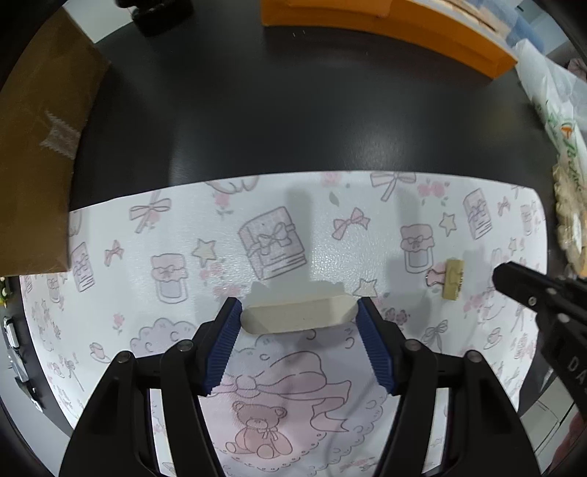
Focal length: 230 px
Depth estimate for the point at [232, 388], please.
12.0 centimeters
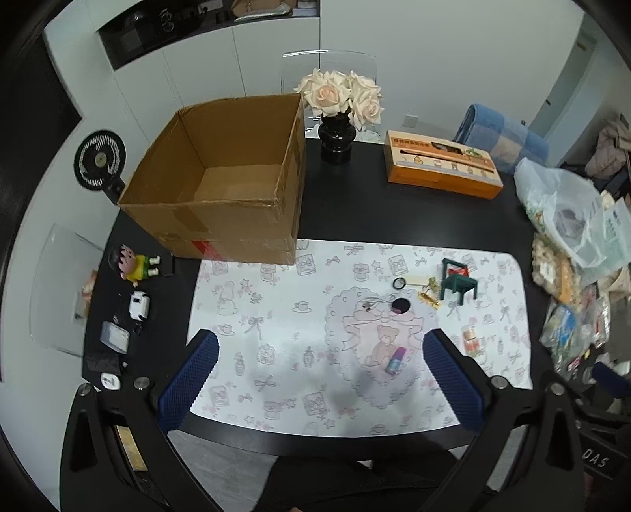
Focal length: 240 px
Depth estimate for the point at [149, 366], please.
38.3 centimeters
